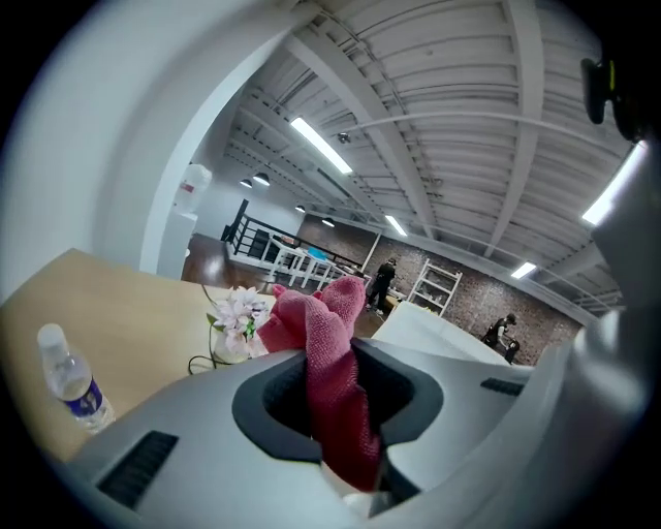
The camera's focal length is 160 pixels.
1. For this image, is the point at (x=304, y=281) less than 6 meters away from the camera?
A. Yes
B. No
A
2. Would you say the point at (x=239, y=349) or the point at (x=345, y=227) is farther from the camera?
A. the point at (x=345, y=227)
B. the point at (x=239, y=349)
A
3. Based on this photo, what's the distance between the point at (x=239, y=349) and the point at (x=345, y=227)?
A. 5.5 meters
B. 2.9 meters
A
4. What's the camera's distance to the point at (x=437, y=255)?
A. 13.7 meters
B. 7.5 meters
C. 4.1 meters
D. 25.2 meters
C
5. Range to the point at (x=388, y=201)?
A. 4.0 meters
B. 7.2 meters
A
6. Camera distance of the point at (x=444, y=243)?
A. 2.2 meters
B. 6.6 meters
C. 11.3 meters
D. 3.8 meters
D
7. Distance from the point at (x=444, y=243) to the point at (x=388, y=201)?
A. 2.0 meters
B. 4.4 meters
C. 3.0 meters
D. 6.6 meters
A
